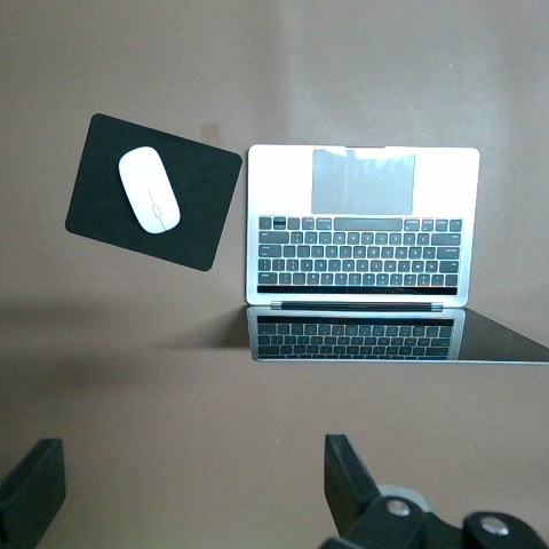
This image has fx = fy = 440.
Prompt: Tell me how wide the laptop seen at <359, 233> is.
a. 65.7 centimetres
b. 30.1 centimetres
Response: b.

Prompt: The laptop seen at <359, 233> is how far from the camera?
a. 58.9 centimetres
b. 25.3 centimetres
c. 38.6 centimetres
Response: a.

